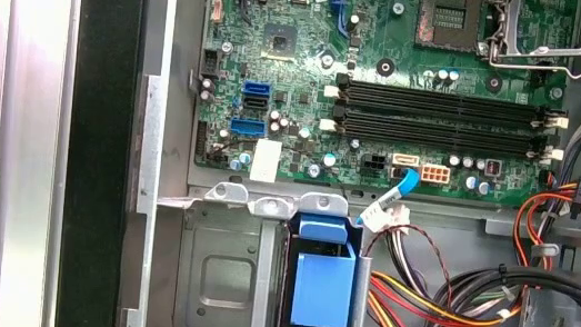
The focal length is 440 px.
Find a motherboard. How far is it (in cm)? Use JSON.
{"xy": [349, 60], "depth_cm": 29.2}
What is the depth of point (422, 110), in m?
0.289
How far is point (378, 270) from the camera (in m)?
0.312
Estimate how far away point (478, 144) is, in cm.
29.3
